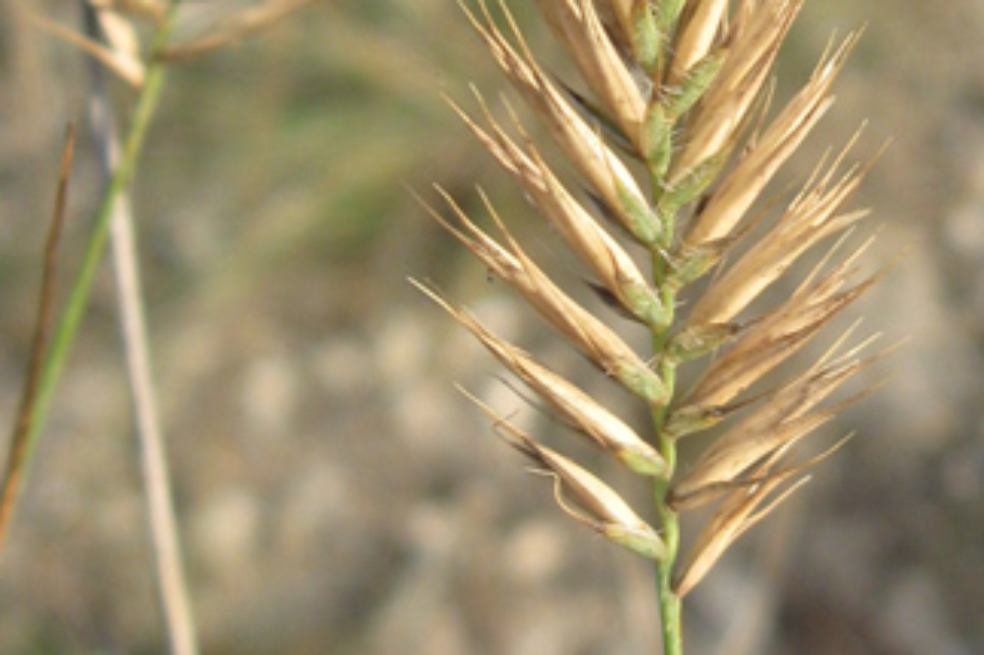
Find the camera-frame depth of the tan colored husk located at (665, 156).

9.6 cm

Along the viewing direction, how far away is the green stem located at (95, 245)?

10.7 cm

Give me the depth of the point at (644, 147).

9.6 cm

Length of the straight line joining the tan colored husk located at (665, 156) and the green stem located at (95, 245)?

2.8 cm

